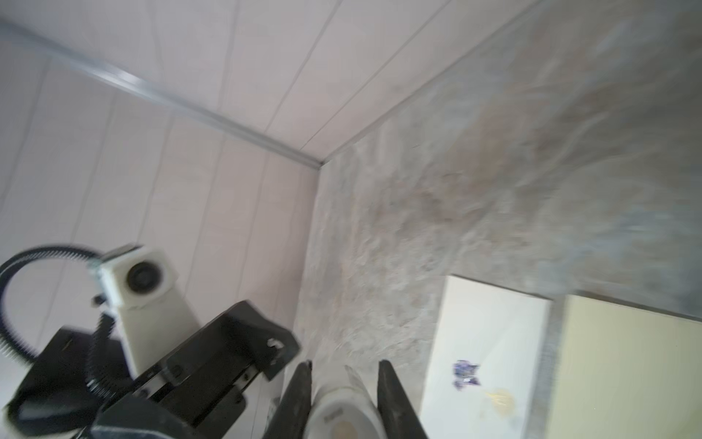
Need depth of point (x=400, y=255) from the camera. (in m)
I'd estimate 0.418 m.
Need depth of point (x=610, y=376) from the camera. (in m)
I'd estimate 0.190 m.
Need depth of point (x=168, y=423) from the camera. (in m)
I'd estimate 0.121 m.
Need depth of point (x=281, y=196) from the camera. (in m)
I'd estimate 0.809 m.
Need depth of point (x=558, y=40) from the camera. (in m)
I'd estimate 0.279 m.
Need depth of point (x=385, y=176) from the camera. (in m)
I'd estimate 0.500 m.
